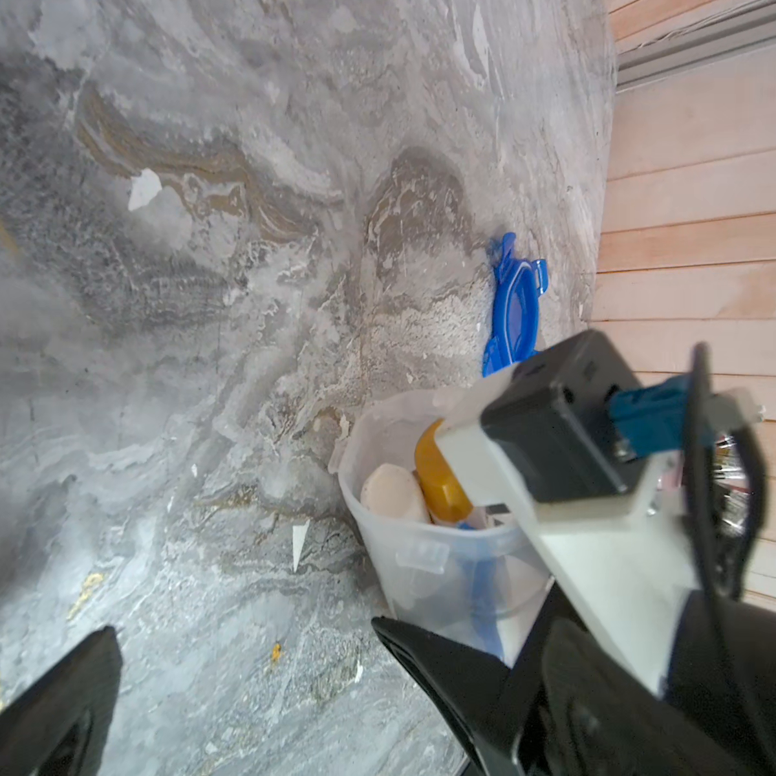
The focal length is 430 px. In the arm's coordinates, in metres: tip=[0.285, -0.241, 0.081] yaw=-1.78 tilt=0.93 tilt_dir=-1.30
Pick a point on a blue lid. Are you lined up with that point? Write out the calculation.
Blue lid: at (515, 314)
Spot straight below the gripper: (172, 557)
Offset right in the picture ≈ 0.289 m
Offset up in the picture ≈ 0.088 m
Picture right, in the arm's axes = (cos(yaw), sin(yaw)) = (cos(-1.78), sin(-1.78)) = (-0.208, -0.978)
Picture up, in the arm's axes = (-sin(yaw), cos(yaw)) = (0.978, -0.208)
Move = offset right × picture right + offset up × picture up = 0.289 × (-0.208, -0.978) + 0.088 × (0.978, -0.208) = (0.026, -0.301) m
Goal = tip + move = (0.285, -0.241) + (0.026, -0.301) = (0.311, -0.542) m
Length of the move = √(0.026² + (-0.301)²) = 0.302 m
Lined up (within 0.02 m)? 0.302 ≥ 0.02, so no
